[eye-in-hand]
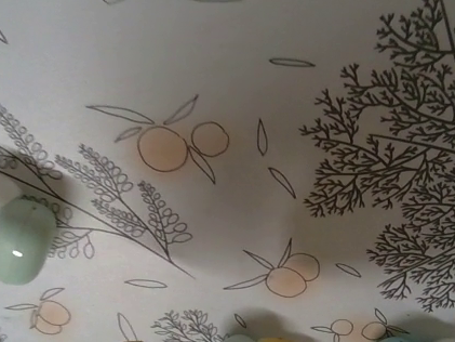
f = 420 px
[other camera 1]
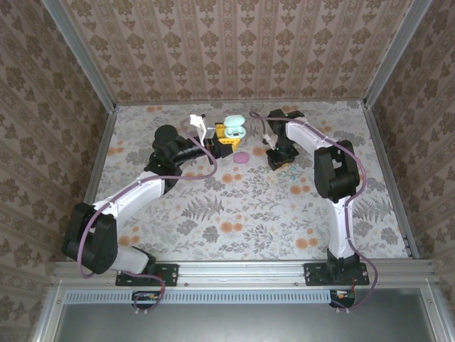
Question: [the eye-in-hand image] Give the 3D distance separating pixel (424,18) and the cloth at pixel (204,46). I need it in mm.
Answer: ~43mm

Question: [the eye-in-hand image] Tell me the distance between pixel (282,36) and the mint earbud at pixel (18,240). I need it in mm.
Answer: ~72mm

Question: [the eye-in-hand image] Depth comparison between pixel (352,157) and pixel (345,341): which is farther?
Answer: pixel (345,341)

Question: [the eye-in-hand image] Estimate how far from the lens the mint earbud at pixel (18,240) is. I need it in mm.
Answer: ~91mm

